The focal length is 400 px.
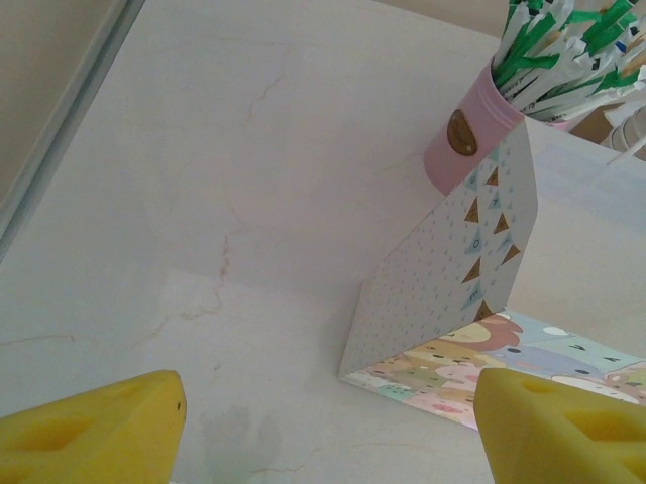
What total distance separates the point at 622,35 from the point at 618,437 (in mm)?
407

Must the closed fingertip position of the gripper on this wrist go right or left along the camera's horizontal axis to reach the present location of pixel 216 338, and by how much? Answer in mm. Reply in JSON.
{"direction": "left", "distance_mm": 106}

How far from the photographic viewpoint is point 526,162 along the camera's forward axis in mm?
194

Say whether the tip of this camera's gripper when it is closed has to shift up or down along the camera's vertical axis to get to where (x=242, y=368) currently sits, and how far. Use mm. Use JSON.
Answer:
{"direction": "down", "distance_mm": 87}

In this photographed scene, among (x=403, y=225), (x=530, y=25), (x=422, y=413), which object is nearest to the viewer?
(x=530, y=25)

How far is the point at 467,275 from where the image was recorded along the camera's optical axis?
0.208 m

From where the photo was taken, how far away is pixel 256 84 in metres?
0.524

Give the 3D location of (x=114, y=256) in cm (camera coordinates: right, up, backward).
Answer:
(-21.1, -1.5, -39.8)

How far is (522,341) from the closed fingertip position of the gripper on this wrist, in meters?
0.122

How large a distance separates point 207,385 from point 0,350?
0.182 metres

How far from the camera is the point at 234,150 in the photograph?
1.561 ft

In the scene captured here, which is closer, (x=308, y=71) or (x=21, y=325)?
(x=21, y=325)

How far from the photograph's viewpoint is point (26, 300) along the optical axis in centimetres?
36.6

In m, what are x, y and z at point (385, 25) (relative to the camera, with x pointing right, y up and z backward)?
(0.098, 0.343, -0.626)

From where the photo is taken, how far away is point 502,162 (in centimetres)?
21.4

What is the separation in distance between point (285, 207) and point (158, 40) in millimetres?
292

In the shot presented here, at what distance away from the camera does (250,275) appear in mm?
418

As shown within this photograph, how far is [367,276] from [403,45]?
1.285 ft

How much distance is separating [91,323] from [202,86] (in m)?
0.313

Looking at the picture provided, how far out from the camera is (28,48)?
0.430 metres

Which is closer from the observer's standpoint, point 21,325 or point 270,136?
point 21,325

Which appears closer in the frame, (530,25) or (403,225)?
(530,25)

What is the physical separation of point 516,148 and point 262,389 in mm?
300

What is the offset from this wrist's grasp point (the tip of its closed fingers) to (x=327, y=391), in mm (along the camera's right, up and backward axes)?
(2, -112, -294)

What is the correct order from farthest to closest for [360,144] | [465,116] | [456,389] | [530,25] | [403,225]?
[360,144]
[403,225]
[465,116]
[530,25]
[456,389]

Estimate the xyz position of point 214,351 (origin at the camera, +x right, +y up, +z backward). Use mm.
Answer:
(-105, -106, -381)

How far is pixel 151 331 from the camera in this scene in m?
0.377
